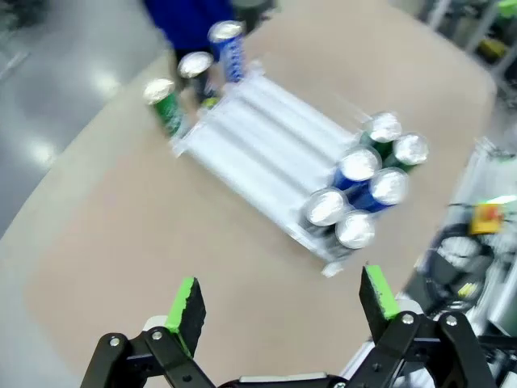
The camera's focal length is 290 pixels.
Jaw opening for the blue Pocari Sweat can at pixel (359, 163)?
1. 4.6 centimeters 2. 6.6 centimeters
1
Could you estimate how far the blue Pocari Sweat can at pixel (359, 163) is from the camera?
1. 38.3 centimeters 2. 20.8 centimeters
1
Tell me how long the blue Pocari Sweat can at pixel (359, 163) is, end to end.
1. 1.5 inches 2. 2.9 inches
2
